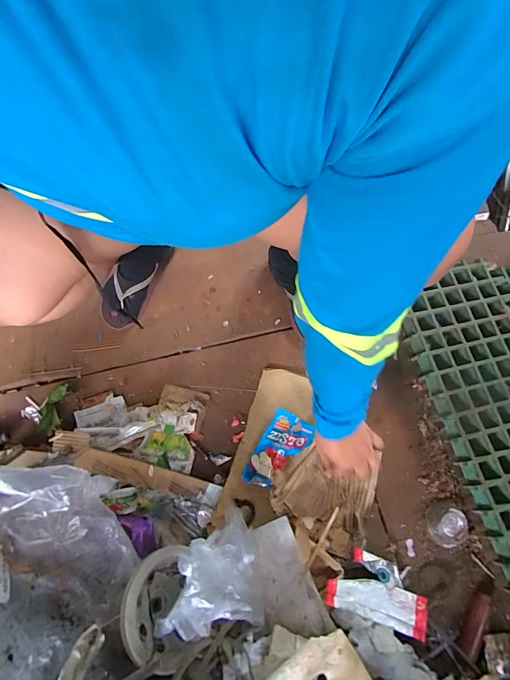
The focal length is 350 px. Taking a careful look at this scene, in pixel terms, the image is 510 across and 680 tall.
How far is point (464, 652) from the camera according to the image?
538 millimetres

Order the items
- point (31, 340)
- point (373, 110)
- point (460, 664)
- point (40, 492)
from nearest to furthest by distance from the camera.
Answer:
point (373, 110), point (40, 492), point (460, 664), point (31, 340)

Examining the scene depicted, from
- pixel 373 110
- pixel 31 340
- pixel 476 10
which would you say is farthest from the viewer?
pixel 31 340

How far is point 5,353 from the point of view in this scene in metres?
0.677

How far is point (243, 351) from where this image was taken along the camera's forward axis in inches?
27.27

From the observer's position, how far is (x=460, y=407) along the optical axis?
0.598 m

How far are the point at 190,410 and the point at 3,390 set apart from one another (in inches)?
14.04

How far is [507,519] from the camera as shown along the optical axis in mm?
558

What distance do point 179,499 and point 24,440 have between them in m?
0.301

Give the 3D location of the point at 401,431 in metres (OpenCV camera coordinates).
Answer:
(0.273, 0.170, 0.645)

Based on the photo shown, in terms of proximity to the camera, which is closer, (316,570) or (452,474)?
(316,570)

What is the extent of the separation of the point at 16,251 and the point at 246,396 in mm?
430

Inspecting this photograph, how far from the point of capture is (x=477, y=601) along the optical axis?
55.6cm

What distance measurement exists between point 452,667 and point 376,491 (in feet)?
0.893

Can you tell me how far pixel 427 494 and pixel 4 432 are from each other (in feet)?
2.490

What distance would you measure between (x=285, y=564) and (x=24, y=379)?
0.569m

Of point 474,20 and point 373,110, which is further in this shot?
point 373,110

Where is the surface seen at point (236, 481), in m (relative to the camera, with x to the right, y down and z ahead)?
(-0.033, 0.249, 0.607)

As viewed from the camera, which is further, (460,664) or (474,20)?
(460,664)

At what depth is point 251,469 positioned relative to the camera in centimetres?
58.8

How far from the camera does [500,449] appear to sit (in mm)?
585

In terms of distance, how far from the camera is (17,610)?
0.448 m

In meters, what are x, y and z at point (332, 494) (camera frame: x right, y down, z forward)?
(0.134, 0.268, 0.600)
